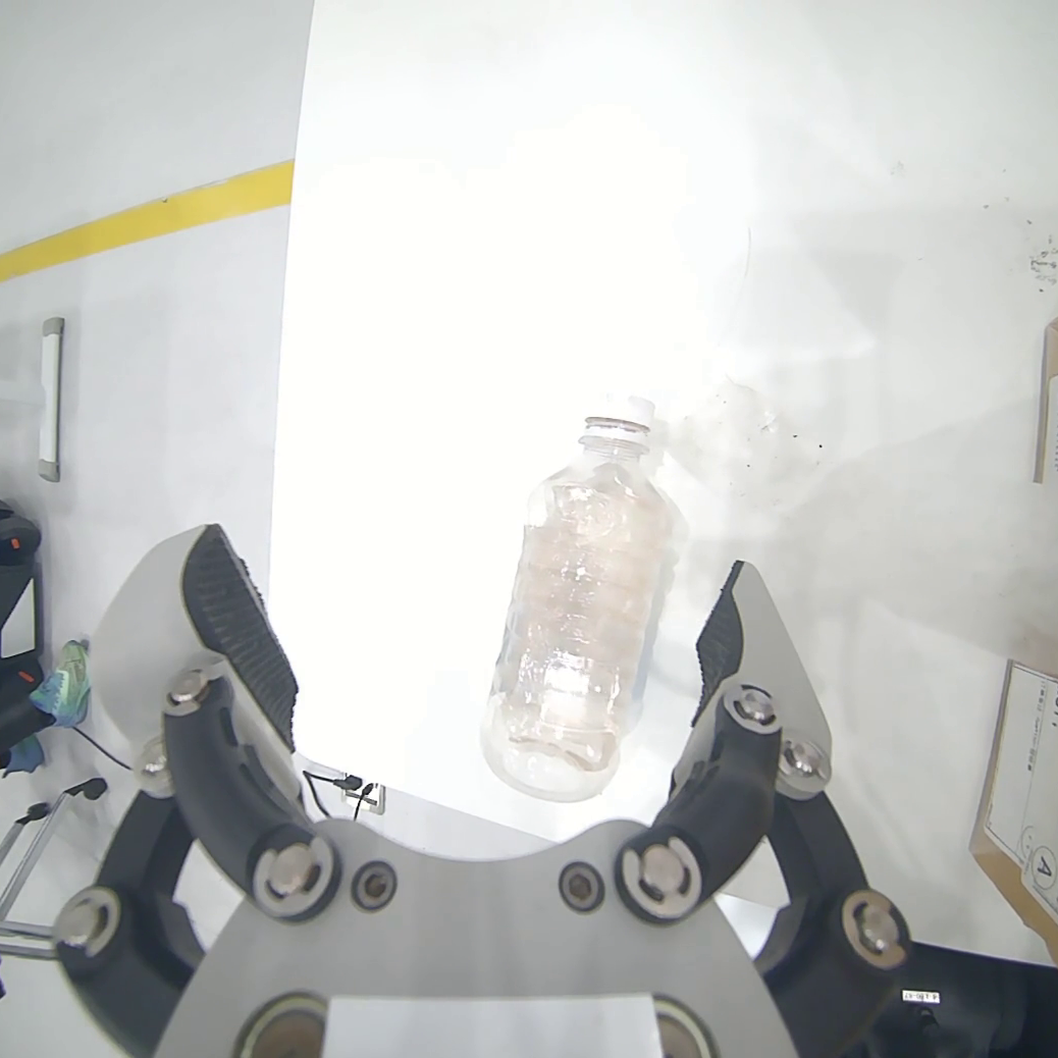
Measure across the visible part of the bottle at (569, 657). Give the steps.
Real span ≈ 18.0 cm
Edges: (541, 797), (623, 400)
Apparent span = √((623 - 541)² + (797 - 400)²) = 405 px
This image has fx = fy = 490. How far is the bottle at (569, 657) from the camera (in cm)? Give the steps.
Depth = focal length · real span / apparent span = 490 · 18.0 / 405 = 21.8 cm
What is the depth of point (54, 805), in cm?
141.6
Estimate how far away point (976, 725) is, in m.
0.20
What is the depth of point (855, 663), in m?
0.22
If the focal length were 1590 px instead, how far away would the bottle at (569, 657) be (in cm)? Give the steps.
Depth = focal length · real span / apparent span = 1590 · 18.0 / 405 = 70.7 cm
